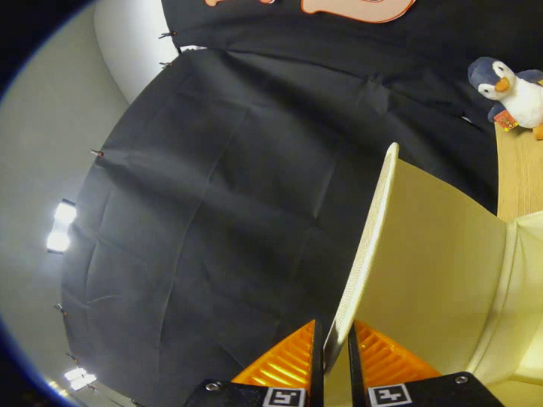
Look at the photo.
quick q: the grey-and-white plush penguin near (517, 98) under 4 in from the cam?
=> no
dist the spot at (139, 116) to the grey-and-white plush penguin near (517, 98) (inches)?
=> 46.8
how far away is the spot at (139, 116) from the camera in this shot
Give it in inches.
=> 34.0
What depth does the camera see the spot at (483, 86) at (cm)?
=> 27.5
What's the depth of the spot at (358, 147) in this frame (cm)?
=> 78.4
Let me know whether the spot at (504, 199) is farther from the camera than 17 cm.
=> yes
